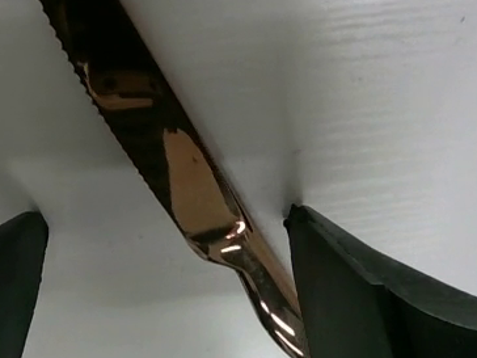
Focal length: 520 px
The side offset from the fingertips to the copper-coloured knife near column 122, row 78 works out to 1 centimeter left.
